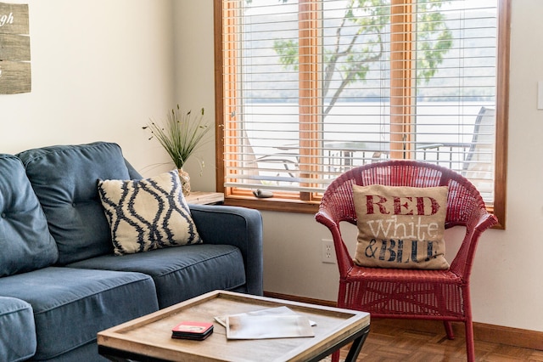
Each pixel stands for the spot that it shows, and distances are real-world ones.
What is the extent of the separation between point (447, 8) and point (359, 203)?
3.43 feet

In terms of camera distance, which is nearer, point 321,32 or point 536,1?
point 536,1

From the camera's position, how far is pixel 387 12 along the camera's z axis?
12.3 ft

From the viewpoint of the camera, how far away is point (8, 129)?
341cm

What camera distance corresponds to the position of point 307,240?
403 cm

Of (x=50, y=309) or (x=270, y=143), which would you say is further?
(x=270, y=143)

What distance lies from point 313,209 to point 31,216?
4.94ft

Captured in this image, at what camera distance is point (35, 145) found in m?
3.55

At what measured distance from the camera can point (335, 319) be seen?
2.37 metres

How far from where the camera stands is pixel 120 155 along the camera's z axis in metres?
3.71

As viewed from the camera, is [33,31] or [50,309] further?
[33,31]

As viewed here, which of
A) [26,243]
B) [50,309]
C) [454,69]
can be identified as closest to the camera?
[50,309]

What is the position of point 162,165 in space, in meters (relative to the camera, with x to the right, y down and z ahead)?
(-0.64, -0.09, 4.36)

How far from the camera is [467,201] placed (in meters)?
3.36

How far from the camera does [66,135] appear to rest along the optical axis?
147 inches

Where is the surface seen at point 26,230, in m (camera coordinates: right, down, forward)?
(-1.00, 0.20, 3.04)

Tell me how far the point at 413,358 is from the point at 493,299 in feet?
1.68

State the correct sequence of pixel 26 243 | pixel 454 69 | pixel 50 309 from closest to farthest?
pixel 50 309 < pixel 26 243 < pixel 454 69

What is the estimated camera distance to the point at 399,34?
3.73 metres

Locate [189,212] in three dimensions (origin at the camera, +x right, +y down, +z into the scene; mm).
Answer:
(-396, 154, 3609)

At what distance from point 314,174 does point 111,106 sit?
3.76 feet

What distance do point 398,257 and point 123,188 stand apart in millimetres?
1291

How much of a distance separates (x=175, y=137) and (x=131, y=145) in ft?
0.87
